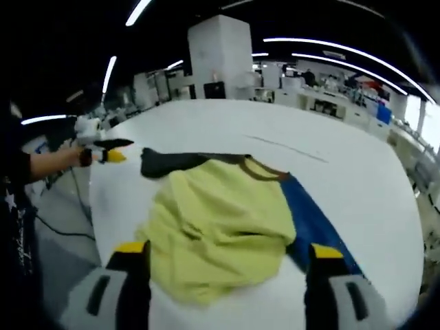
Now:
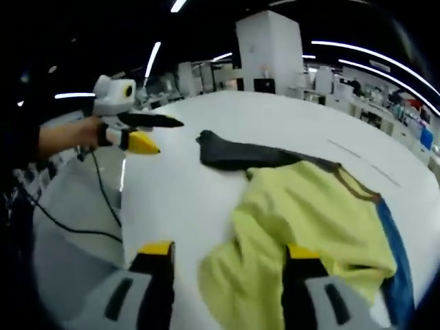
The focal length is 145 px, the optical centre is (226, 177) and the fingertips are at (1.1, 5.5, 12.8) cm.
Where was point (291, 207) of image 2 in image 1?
[190, 198]
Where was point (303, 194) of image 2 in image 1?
[202, 186]
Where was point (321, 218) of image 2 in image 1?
[215, 202]
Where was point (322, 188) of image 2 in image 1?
[223, 178]
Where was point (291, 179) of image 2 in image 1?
[195, 175]
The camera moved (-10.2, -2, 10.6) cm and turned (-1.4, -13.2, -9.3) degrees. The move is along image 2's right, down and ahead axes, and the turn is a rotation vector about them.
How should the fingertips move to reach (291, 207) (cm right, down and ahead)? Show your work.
In image 1: (190, 198)
Lens distortion: too large to triangulate
Depth by eye ≈ 19.8 cm
Right of the camera ≈ 9.7 cm
Down from the camera ≈ 4.5 cm
From the fingertips = (right, down, depth) − fingertips = (9.7, 4.5, 19.8) − (1.1, 5.5, 12.8) = (8.6, -1.0, 7.0) cm
Between the fingers? no
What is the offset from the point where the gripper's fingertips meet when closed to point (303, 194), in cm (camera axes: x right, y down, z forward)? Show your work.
In image 1: (202, 186)
Lens distortion: too large to triangulate
Depth by eye ≈ 21.2 cm
Right of the camera ≈ 12.6 cm
Down from the camera ≈ 2.8 cm
From the fingertips = (right, down, depth) − fingertips = (12.6, 2.8, 21.2) − (1.1, 5.5, 12.8) = (11.5, -2.7, 8.4) cm
Between the fingers? no
